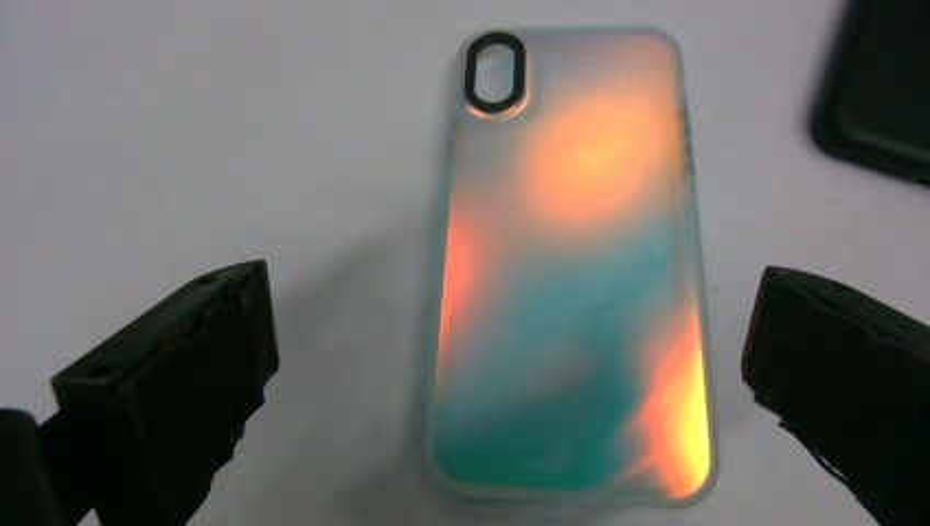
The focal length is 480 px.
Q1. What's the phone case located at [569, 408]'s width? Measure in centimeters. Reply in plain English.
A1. In reality, the phone case located at [569, 408] is 7.6 cm wide.

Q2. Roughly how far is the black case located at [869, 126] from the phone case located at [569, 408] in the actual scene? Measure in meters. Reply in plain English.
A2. The phone case located at [569, 408] lies at a distance from the black case located at [869, 126] of about 0.122 m.

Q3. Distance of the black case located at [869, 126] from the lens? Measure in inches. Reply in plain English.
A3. Looking through the camera, the black case located at [869, 126] is about 5.5 in away.

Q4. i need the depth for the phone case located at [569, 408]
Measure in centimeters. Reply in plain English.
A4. From where the picture was taken, the phone case located at [569, 408] is about 13.1 cm away.

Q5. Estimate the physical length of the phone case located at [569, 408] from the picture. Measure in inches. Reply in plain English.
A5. The longest measurement of the phone case located at [569, 408] is around 6.0 in.

